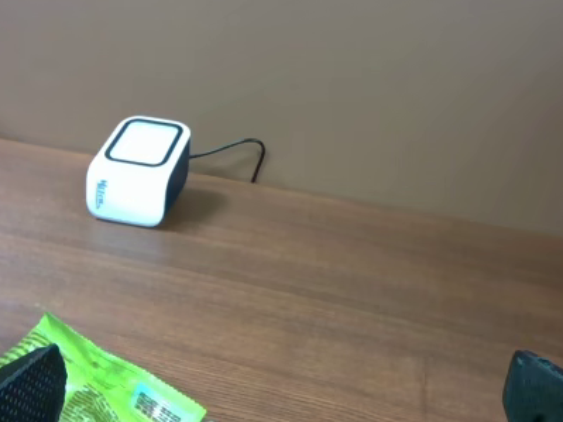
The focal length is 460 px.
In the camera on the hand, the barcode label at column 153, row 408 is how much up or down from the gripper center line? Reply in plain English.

It's 14.7 centimeters down.

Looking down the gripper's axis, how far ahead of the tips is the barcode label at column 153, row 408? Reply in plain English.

Looks like 11.8 centimeters.

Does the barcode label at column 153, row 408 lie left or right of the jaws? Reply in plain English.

Pretty sure it's left.

